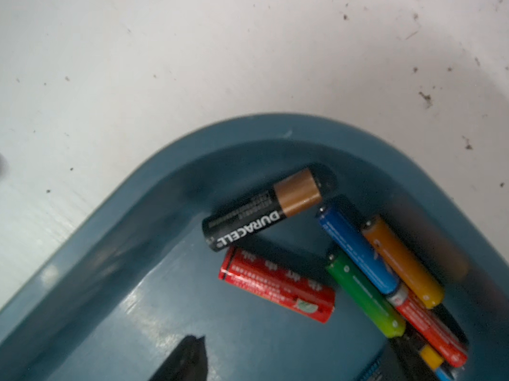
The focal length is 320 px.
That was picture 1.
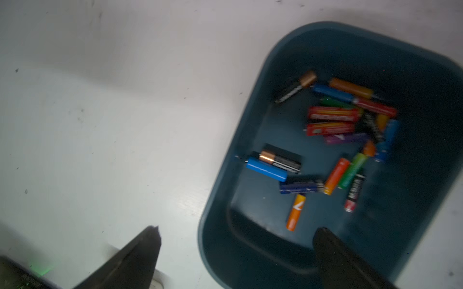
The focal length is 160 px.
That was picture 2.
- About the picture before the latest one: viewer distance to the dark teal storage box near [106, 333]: 13.9 cm
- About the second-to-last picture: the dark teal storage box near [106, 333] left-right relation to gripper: left
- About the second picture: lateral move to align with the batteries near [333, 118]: 11.0 cm to the right
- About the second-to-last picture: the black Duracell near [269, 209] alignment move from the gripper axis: 0.7 cm to the left and 1.9 cm up
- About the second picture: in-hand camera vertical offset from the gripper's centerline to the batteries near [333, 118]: 3.2 cm up
